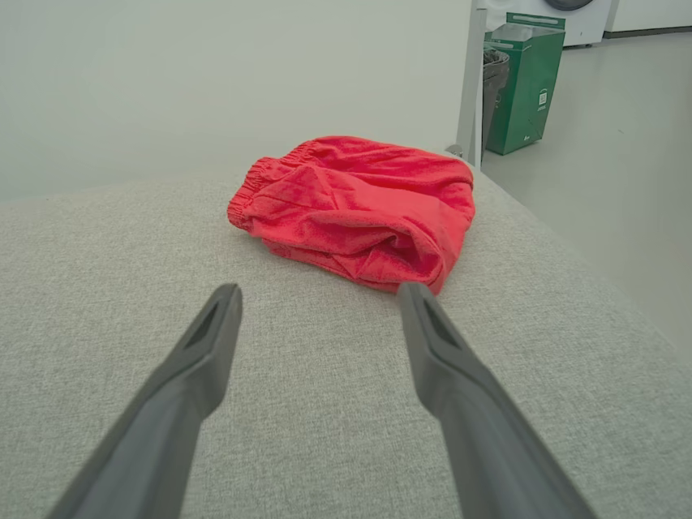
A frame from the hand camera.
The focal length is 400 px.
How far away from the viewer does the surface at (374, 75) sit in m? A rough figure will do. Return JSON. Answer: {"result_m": 0.68}
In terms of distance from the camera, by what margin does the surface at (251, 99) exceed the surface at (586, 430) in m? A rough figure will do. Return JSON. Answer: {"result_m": 0.48}
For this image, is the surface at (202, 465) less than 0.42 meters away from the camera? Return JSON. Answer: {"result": true}
